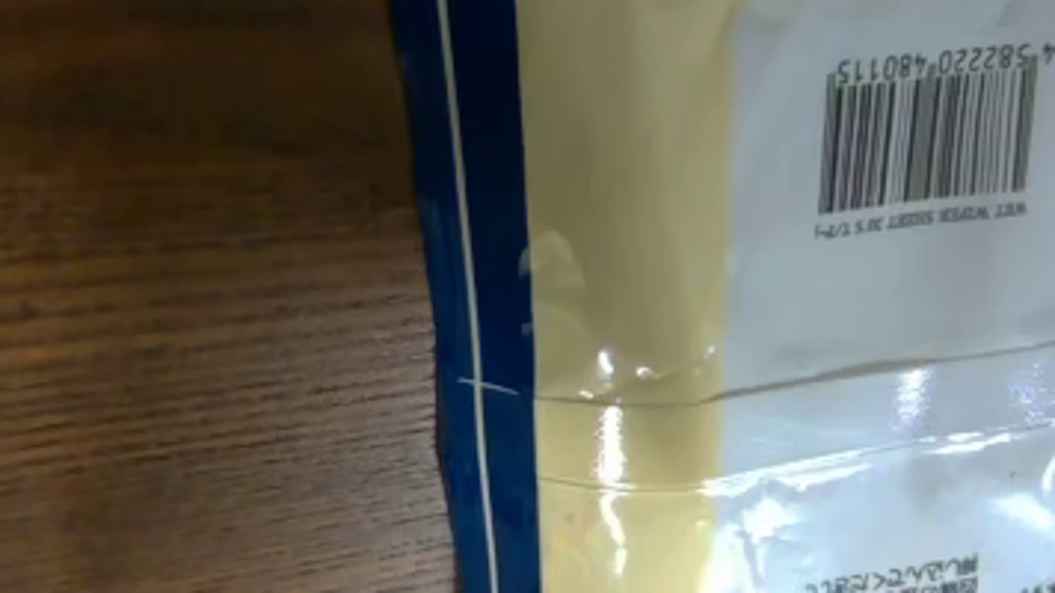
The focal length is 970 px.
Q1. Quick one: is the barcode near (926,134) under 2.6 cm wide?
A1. yes

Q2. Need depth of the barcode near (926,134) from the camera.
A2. Around 10.1 cm.

